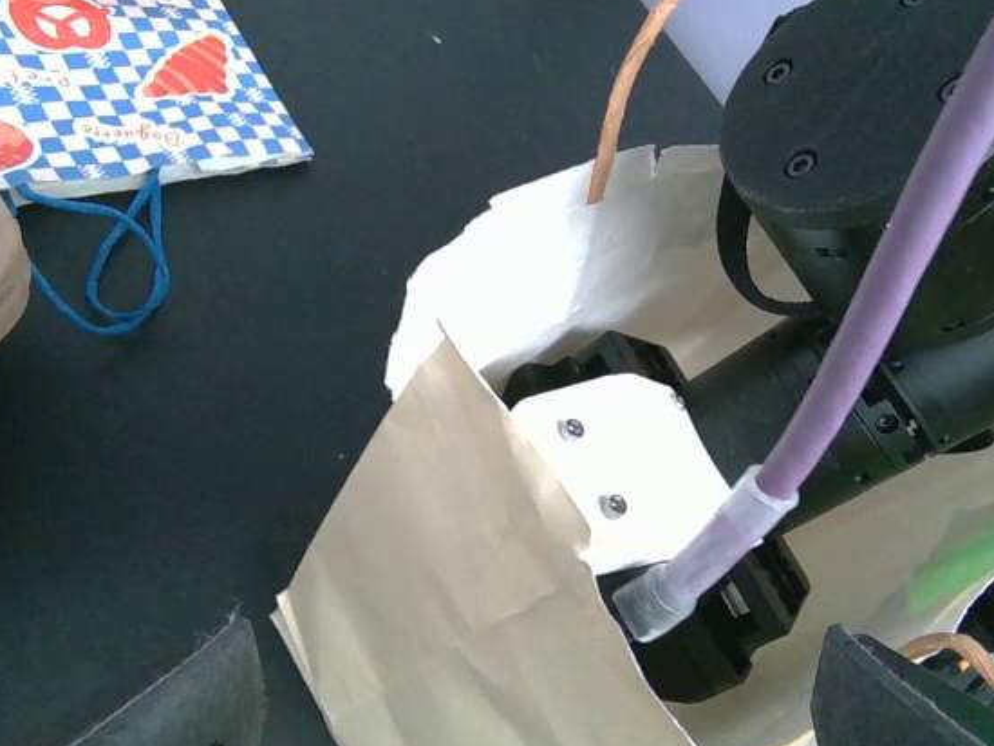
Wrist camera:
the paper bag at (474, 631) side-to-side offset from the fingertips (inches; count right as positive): -0.7
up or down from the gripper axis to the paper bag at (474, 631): down
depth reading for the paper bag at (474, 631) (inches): 7.2
